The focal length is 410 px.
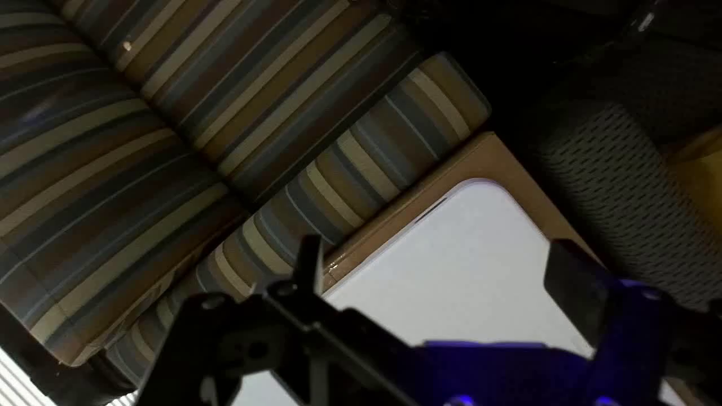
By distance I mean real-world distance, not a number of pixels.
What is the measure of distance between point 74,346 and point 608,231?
838 millimetres

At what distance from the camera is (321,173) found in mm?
637

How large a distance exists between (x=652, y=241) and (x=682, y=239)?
0.130ft

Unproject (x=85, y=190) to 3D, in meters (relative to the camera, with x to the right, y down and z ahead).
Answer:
(-0.456, -0.023, 0.681)

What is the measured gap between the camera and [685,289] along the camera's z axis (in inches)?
23.99

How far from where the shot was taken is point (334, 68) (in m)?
0.810

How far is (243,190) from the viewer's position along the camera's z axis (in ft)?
2.874

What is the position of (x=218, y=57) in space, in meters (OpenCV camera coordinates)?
(-0.292, -0.298, 0.836)

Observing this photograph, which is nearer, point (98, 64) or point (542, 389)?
point (542, 389)

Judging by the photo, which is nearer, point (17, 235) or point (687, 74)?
point (17, 235)

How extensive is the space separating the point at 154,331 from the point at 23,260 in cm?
22.2

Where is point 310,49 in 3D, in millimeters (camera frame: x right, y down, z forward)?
(-102, -305, 811)

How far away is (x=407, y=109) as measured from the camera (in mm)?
598

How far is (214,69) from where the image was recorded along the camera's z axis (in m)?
0.841

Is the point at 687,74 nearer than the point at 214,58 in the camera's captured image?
Yes

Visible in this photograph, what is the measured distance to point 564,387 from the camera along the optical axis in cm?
8.4

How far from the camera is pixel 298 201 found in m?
0.646

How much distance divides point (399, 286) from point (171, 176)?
0.475 m

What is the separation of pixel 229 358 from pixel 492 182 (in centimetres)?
51.1

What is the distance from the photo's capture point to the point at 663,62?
2.336ft

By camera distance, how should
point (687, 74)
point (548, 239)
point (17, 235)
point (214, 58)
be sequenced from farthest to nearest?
point (214, 58)
point (687, 74)
point (17, 235)
point (548, 239)

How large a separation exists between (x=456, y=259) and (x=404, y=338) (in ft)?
0.457

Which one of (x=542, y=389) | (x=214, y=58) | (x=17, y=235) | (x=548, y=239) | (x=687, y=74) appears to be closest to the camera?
(x=542, y=389)
